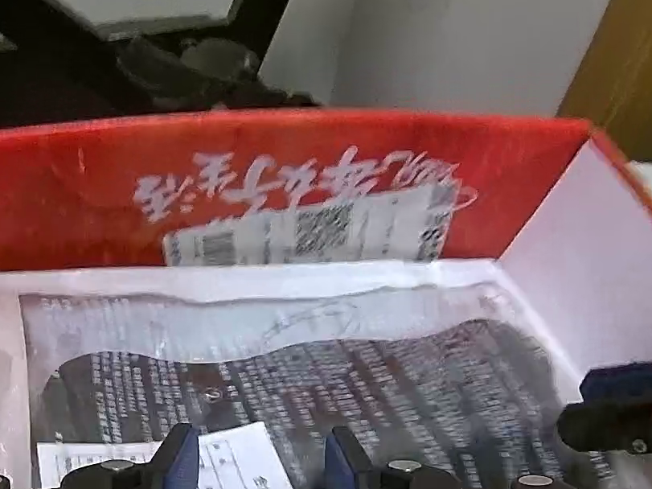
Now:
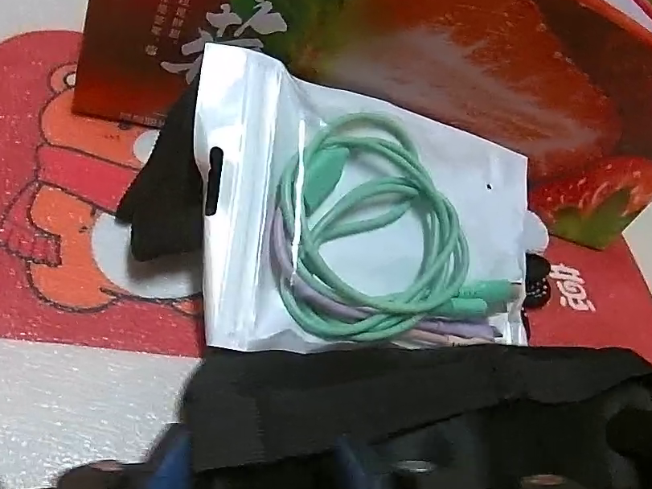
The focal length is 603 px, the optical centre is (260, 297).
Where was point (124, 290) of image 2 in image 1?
out of view
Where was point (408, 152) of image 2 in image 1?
out of view
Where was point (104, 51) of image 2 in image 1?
out of view
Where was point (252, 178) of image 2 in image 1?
out of view
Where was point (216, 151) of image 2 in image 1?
out of view
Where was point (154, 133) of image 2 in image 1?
out of view
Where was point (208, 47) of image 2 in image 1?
out of view
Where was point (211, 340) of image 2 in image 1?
out of view
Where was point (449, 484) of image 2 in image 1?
on the gripper
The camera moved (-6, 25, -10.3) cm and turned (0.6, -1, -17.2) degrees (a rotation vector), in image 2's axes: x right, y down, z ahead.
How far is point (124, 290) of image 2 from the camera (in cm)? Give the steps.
In image 1: out of view, so can't triangulate
Depth by eye: about 19.9 cm
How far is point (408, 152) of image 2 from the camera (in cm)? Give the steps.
In image 1: out of view, so can't triangulate
Depth by eye: about 23.1 cm
